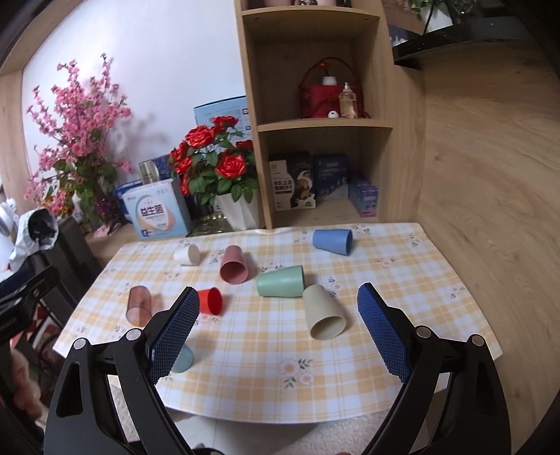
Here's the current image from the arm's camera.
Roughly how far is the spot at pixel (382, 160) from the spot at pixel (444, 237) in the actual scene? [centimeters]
34.1 cm.

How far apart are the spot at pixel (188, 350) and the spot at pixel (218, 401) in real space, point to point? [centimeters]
12.6 cm.

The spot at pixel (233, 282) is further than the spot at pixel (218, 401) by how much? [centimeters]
26.1 cm.

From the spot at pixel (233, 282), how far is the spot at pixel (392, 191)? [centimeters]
57.3 cm.

